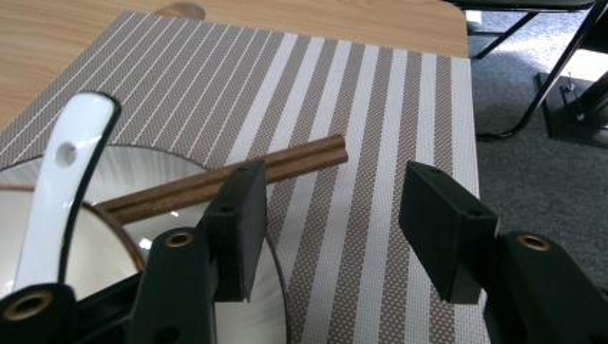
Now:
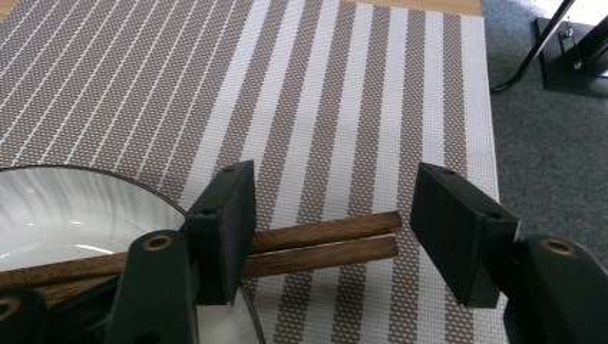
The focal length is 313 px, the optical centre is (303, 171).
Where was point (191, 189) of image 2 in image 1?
hidden
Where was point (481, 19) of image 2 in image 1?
[468, 60]
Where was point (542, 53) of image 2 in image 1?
[545, 104]
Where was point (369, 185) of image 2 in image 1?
[369, 182]
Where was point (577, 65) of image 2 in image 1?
[580, 116]
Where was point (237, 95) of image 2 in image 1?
[265, 109]
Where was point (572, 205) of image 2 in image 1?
[583, 252]
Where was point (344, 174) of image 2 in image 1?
[349, 172]
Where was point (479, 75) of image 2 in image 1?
[465, 103]
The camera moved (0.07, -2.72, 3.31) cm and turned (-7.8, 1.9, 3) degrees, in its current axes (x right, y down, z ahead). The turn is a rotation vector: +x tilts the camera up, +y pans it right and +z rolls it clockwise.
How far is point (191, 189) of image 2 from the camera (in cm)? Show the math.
Same point in image 1: hidden, so can't triangulate
Depth by eye ≈ 14.9 cm
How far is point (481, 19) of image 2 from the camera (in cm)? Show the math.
Same point in image 1: (468, 60)
Lens distortion: small
Without the rotation = (468, 60) rotated by (7.8, -1.9, -3) degrees = (457, 3)
Parallax in x = 457 - 481 = -24 px
Pixels from centre = 457 - 303 = 154 px
Depth = (focal length × move right - pixels from centre × move ahead) / parallax = (313 × 0.07 - 154 × 3.31) / (-24) = (21.91 - 509.74) / (-24) = -487.83 / (-24) = 20.3 cm
